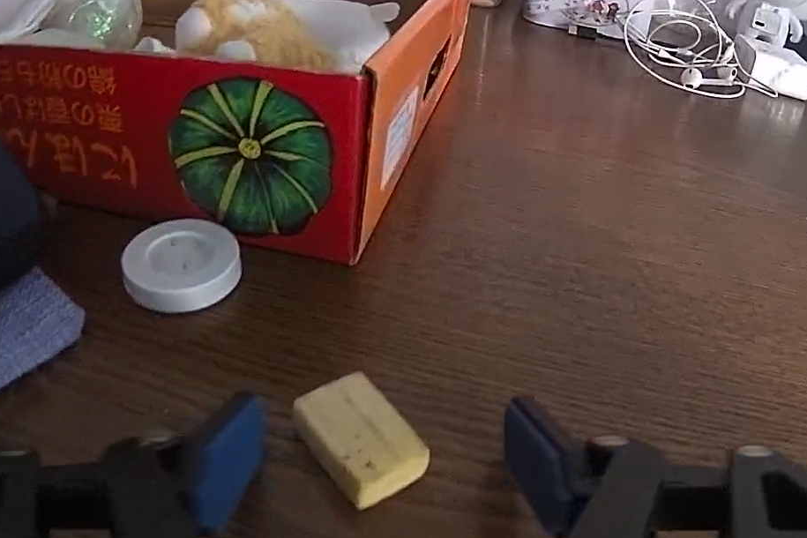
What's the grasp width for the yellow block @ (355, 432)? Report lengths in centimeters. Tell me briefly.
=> The yellow block @ (355, 432) has a width of 2.4 cm.
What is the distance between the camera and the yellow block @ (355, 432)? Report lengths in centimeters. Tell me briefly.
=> The distance from the camera to the yellow block @ (355, 432) is 15.9 cm.
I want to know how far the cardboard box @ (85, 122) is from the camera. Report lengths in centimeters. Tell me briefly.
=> The depth of the cardboard box @ (85, 122) is 21.8 cm.
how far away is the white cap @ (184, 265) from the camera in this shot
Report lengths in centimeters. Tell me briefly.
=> The white cap @ (184, 265) is at a depth of 21.0 cm.
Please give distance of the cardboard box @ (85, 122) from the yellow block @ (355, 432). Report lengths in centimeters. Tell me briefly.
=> The cardboard box @ (85, 122) and the yellow block @ (355, 432) are 15.0 cm apart.
